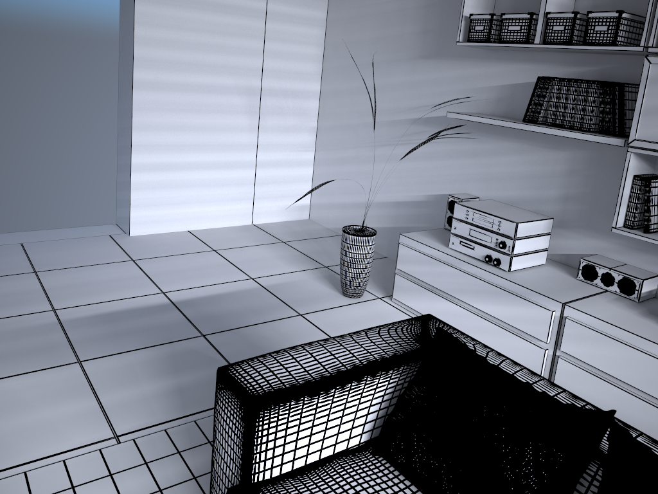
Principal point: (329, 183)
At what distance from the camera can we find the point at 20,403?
2.26m

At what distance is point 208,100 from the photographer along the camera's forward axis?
4.52 meters

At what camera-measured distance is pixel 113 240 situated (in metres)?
4.26

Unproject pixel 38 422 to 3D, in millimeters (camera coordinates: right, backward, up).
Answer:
(-1108, -2162, -909)

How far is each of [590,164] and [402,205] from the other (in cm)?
152

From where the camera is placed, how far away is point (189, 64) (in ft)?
14.3

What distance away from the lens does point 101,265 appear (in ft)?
12.3

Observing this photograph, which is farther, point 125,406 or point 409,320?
point 125,406

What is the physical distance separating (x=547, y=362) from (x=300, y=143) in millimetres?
2989

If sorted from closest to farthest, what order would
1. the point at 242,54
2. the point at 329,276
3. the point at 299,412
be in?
the point at 299,412 < the point at 329,276 < the point at 242,54

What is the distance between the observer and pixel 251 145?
4831 mm

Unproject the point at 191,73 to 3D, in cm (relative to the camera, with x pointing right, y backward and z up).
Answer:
(-106, -439, 85)

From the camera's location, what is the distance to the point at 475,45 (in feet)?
10.9

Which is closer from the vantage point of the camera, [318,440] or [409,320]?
[318,440]

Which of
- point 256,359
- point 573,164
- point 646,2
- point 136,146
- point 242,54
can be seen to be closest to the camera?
point 256,359

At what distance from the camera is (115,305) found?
3199mm

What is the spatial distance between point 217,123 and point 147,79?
2.17 feet

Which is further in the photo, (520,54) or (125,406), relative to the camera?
(520,54)

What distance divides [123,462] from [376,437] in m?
0.91

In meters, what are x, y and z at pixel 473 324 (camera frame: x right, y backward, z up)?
(0.78, -3.05, -0.76)

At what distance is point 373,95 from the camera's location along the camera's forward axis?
4.53 metres

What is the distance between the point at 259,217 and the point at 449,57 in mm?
2192

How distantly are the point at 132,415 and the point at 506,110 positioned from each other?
264 centimetres
